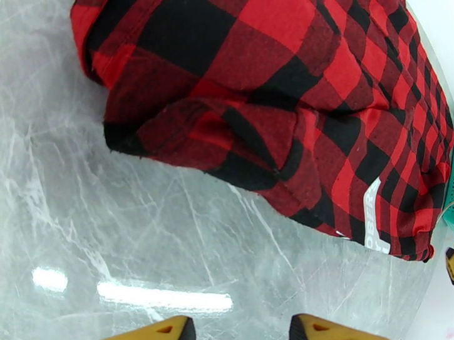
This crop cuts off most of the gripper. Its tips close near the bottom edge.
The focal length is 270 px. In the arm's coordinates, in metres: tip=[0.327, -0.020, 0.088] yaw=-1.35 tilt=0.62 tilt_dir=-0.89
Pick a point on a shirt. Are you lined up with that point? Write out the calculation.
Shirt: at (281, 113)
Where the gripper would land if it went straight down: (175, 249)
Offset right in the picture ~ 0.048 m
Offset up in the picture ~ 0.080 m
Picture right, in the arm's axes = (cos(yaw), sin(yaw)) = (cos(-1.35), sin(-1.35)) = (0.219, -0.976)
Picture up, in the arm's axes = (-sin(yaw), cos(yaw)) = (0.976, 0.219)
Move = offset right * picture right + offset up * picture up = 0.048 * (0.219, -0.976) + 0.080 * (0.976, 0.219) = (0.089, -0.029) m
Goal = tip + move = (0.327, -0.020) + (0.089, -0.029) = (0.416, -0.049) m
Length of the move = sqrt(0.089**2 + (-0.029)**2) = 0.094 m
Lined up (within 0.02 m)? 0.094 >= 0.02, so no
